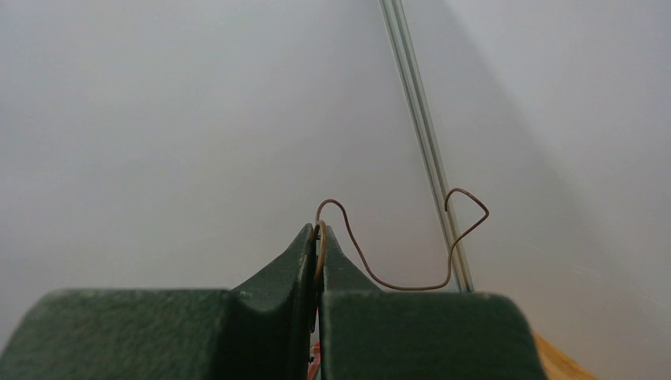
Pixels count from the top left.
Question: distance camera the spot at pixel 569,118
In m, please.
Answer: It's about 0.441 m away.

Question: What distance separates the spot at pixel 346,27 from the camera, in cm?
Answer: About 69.1 cm from the camera.

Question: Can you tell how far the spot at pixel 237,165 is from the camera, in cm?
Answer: It's 69.2 cm away.

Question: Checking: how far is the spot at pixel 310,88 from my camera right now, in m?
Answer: Somewhere near 0.698 m.

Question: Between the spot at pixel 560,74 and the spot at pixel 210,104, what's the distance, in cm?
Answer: My estimate is 57.0 cm.

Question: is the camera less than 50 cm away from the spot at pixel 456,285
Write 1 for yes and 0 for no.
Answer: 0

